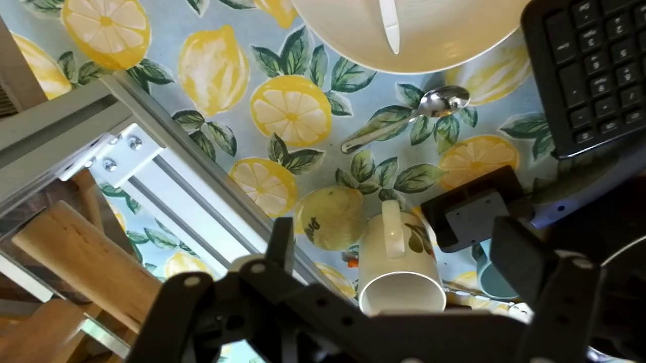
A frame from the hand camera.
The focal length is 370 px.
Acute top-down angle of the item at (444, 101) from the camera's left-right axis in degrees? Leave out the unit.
35

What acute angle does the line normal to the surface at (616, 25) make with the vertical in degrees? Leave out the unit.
8

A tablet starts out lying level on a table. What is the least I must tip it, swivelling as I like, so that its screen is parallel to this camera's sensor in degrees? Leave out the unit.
31

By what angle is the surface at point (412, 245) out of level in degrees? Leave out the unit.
89

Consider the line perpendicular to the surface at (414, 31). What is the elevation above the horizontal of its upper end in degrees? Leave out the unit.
66

